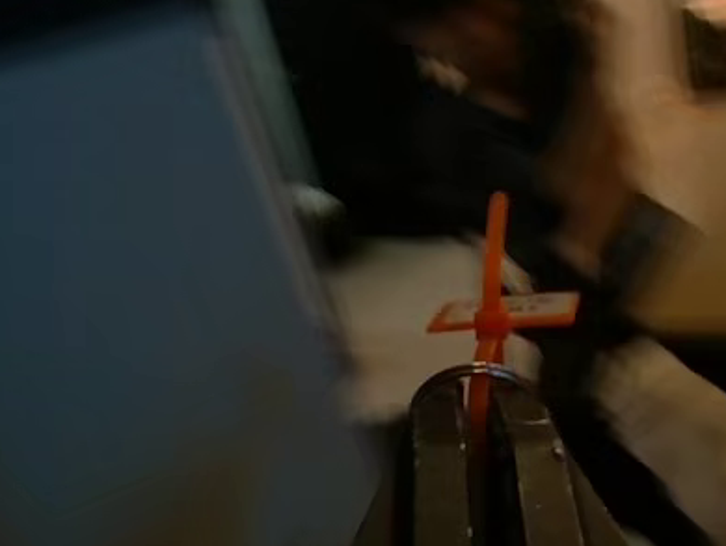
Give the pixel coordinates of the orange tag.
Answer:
(490,304)

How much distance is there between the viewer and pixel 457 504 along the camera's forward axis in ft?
0.246

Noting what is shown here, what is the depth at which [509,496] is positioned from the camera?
0.077 m

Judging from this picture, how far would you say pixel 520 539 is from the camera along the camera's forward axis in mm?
71

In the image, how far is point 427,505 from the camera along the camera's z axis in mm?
75

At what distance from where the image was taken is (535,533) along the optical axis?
0.071m
